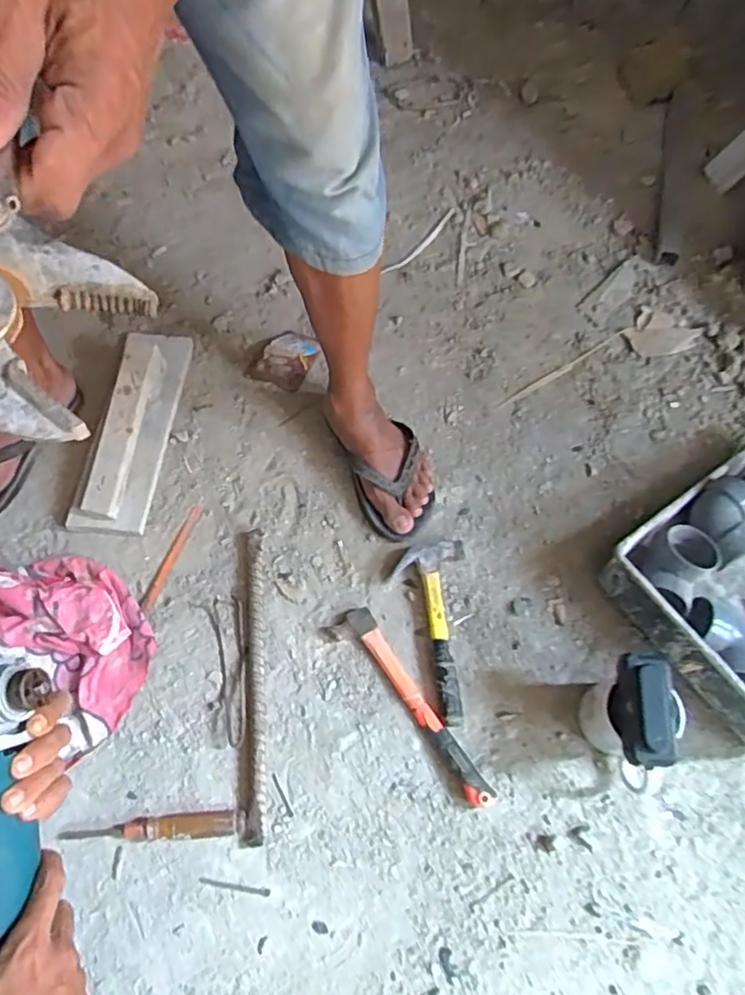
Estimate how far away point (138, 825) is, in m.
0.683
